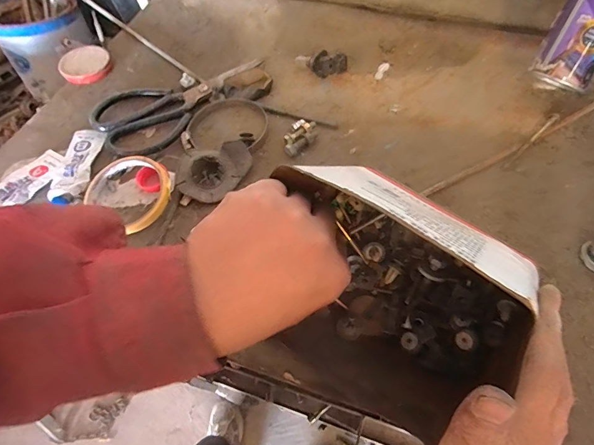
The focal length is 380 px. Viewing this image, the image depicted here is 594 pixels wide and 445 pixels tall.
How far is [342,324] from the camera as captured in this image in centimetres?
27.2

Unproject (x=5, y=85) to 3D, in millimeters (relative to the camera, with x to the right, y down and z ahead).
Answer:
(-653, -310, 920)

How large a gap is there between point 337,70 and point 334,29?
0.09 meters

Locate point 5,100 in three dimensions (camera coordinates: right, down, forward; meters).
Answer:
(-0.631, -0.268, 0.890)

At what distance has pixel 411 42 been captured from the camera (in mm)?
503

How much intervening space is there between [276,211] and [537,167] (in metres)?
0.33

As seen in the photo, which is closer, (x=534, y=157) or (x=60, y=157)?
(x=534, y=157)

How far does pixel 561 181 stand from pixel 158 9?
60.6cm

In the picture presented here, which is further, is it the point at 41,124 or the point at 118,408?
the point at 118,408

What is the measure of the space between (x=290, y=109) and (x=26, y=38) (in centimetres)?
58.4

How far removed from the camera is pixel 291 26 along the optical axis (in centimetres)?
54.8

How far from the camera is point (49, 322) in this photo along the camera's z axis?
162 mm

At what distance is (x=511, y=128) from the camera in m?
0.41

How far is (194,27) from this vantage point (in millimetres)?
571

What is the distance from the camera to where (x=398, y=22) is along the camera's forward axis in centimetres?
52.5

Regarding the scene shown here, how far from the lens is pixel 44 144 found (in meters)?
0.47

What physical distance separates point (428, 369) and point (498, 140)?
27.6 centimetres

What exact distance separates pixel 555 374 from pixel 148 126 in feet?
1.51

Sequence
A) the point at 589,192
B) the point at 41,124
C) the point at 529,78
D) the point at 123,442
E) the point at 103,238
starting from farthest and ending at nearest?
the point at 123,442, the point at 41,124, the point at 529,78, the point at 589,192, the point at 103,238

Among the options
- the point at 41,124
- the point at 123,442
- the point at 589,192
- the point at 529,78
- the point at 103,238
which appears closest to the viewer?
the point at 103,238

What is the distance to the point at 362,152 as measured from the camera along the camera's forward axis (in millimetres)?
413

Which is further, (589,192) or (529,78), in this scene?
(529,78)

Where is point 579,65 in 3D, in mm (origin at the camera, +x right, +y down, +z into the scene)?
(305, -170, 375)
